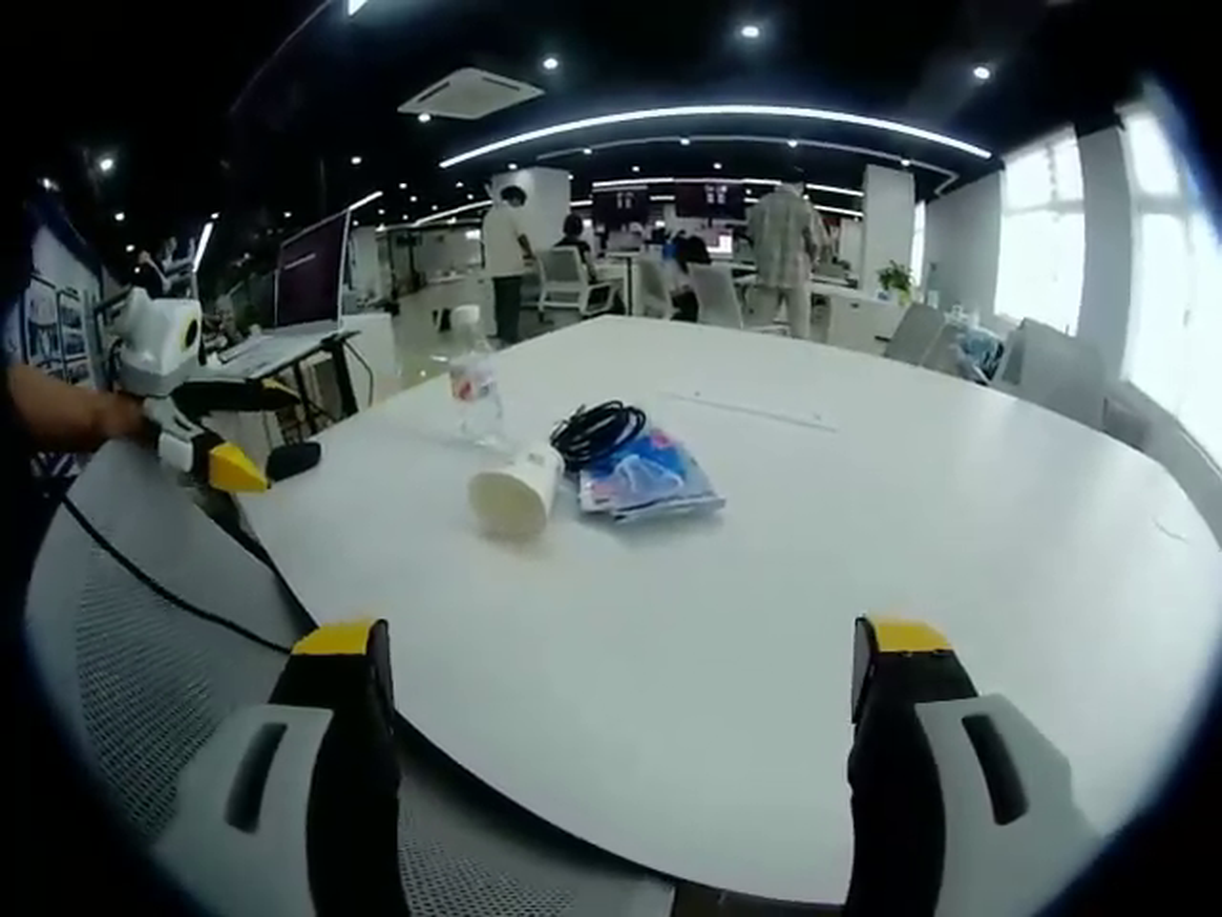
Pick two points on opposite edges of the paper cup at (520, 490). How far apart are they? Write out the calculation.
Actual size ≈ 6.4 cm
Edges: (507, 465), (541, 531)
Size in pixels = √((541 - 507)² + (531 - 465)²) = 74 px
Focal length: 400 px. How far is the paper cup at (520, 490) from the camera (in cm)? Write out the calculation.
Depth = focal length × actual size / size in pixels = 400 × 6.4 / 74 = 34.6 cm
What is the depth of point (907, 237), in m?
3.855
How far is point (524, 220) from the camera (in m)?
3.406
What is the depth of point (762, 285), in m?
2.559
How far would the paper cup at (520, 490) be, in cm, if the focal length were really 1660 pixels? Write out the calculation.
Depth = focal length × actual size / size in pixels = 1660 × 6.4 / 74 = 143.6 cm
